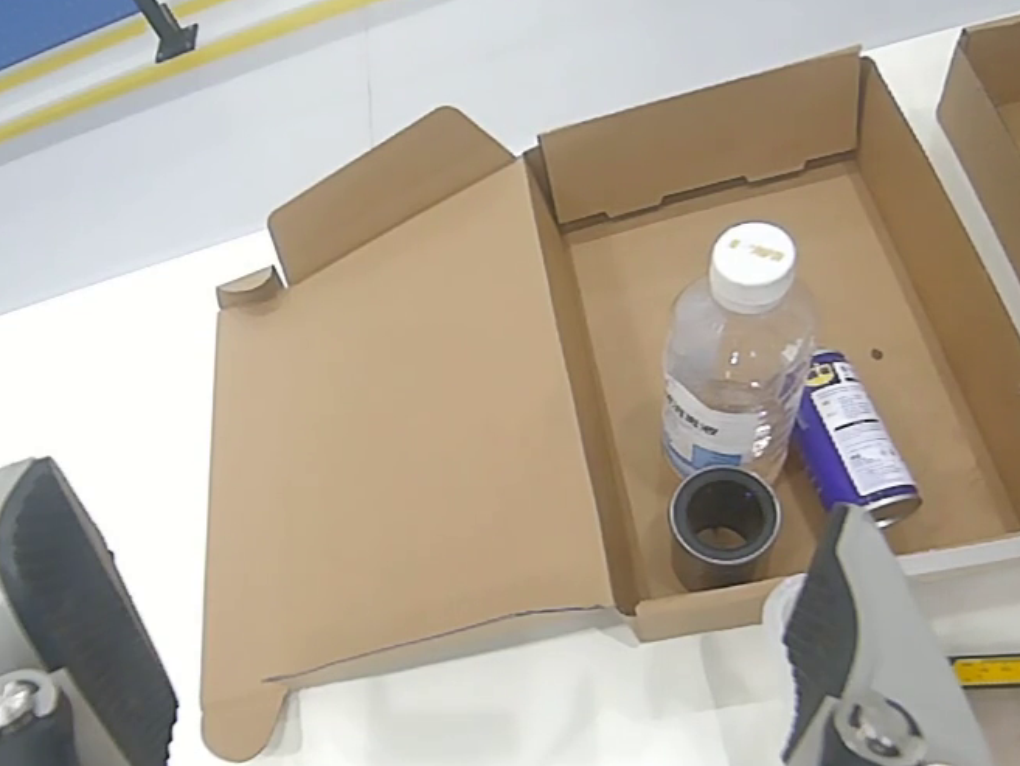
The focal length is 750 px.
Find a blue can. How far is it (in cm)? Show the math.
Pixel: (857, 432)
Edges: (805, 465), (882, 422)
Size in the image = √((882 − 805)² + (465 − 422)²) = 88 px
True size ≈ 4.3 cm
Depth = focal length × true size ÷ size in the image = 750 × 4.3 ÷ 88 = 36.6 cm
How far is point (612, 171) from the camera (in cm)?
49.5
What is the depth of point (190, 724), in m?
0.46
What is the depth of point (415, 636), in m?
0.40
